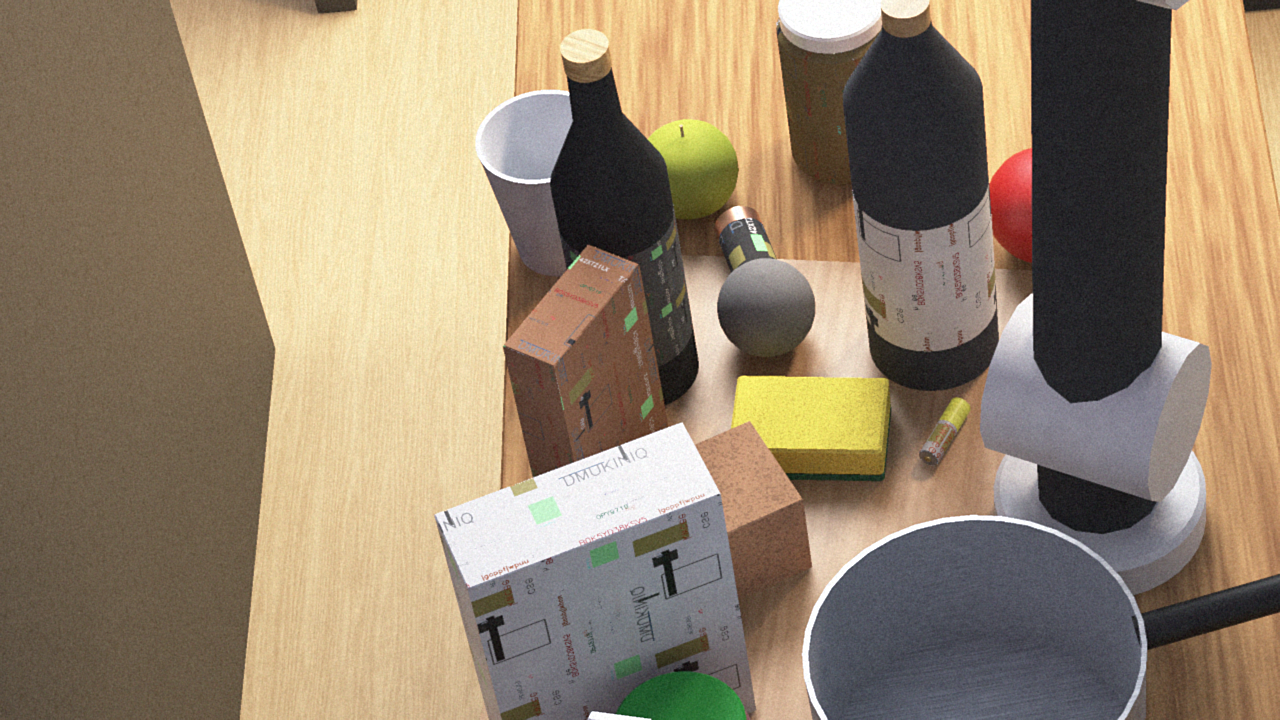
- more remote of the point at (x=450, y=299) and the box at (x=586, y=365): the point at (x=450, y=299)
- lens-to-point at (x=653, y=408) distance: 2.2 m
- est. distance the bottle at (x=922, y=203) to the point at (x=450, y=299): 1.2 m
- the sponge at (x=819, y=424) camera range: 2.2 m
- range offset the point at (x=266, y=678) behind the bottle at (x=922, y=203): 0.8 m
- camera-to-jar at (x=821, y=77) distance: 2.3 m
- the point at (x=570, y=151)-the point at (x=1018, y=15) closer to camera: the point at (x=570, y=151)
